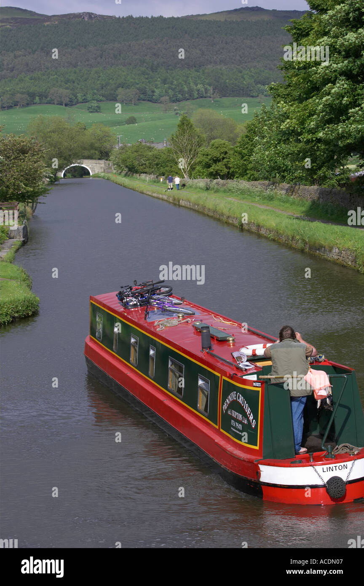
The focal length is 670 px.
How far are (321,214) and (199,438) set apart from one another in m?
34.0

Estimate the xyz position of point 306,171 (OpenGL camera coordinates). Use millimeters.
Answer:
(7848, 7688, -42531)

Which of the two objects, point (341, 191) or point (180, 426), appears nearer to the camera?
point (180, 426)

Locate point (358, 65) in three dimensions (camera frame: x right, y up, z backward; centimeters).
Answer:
(882, 1137, -3362)

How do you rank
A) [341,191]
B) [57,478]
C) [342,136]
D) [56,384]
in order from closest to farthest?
[57,478] → [56,384] → [342,136] → [341,191]

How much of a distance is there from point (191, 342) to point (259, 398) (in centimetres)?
345

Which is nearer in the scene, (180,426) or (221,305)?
(180,426)

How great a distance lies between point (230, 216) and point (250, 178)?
66.1ft

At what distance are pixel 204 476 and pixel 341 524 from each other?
10.3ft

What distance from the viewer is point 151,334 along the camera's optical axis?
51.1 ft

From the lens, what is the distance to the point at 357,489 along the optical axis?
11.2m

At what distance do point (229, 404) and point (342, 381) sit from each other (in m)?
2.02

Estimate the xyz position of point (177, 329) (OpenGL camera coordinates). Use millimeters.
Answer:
(-102, -847, -15453)

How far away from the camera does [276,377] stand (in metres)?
11.3

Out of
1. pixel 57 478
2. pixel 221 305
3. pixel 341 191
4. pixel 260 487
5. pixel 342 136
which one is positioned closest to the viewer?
pixel 260 487

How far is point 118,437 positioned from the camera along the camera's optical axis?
1541 centimetres

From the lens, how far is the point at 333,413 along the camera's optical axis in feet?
36.8

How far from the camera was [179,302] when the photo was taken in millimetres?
17688

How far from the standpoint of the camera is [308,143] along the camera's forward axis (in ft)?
128

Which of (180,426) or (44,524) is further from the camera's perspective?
(180,426)

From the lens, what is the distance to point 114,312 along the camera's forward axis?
58.8 feet

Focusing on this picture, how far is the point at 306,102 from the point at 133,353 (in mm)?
26734
